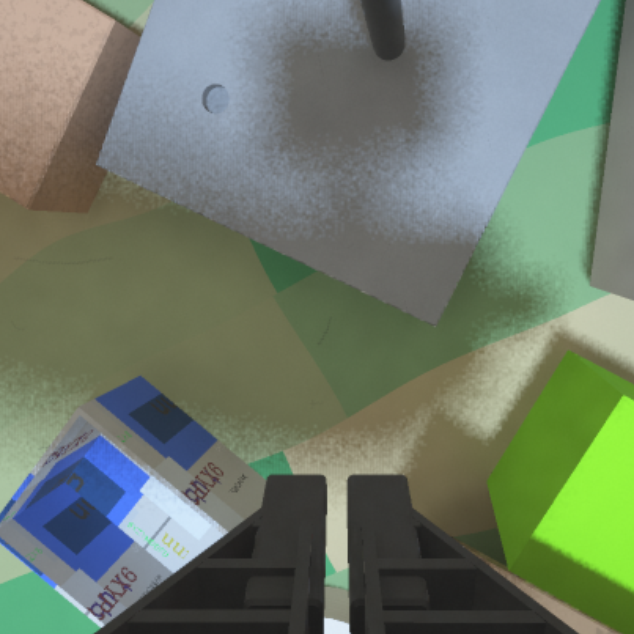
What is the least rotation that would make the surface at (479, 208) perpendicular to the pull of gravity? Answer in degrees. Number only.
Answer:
0
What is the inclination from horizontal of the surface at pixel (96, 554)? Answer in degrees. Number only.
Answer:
90
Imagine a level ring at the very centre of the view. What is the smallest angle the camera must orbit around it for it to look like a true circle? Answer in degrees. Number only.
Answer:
13
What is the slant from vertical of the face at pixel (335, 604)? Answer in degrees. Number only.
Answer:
0
